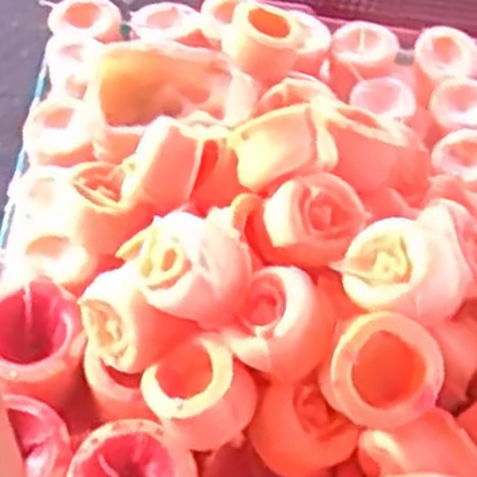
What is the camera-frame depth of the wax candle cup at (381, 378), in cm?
49.7
